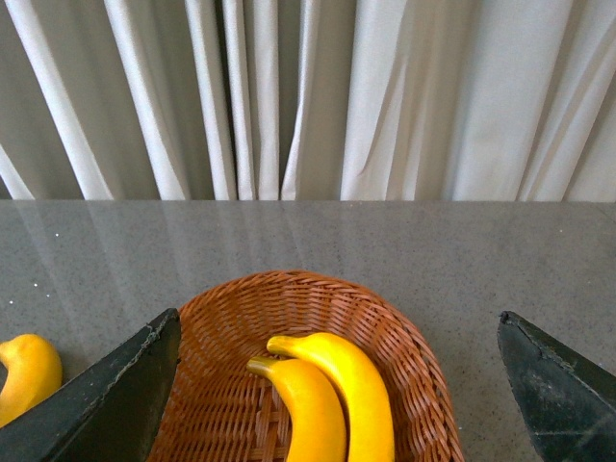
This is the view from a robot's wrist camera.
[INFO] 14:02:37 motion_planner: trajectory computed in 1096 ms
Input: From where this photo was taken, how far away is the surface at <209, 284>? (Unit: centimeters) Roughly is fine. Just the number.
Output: 47
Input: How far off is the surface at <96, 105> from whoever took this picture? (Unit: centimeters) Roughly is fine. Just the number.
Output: 58
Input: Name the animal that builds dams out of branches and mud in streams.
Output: The beaver
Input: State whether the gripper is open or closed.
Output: The gripper is open.
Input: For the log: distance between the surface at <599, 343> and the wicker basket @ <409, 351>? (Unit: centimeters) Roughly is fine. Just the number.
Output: 22
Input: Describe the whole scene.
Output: A round brown wicker basket holding two yellow bananas sits on a grey surface. Another yellow fruit is partly visible at the left edge, and dark gripper fingers reach in from both sides. Pale curtains hang in the background.
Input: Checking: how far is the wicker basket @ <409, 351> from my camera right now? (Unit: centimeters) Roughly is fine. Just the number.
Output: 31
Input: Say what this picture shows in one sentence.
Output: A gripper's view of two bananas in a wicker basket on a grey surface, with pale curtains behind.
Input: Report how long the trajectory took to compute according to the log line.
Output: 1096 ms
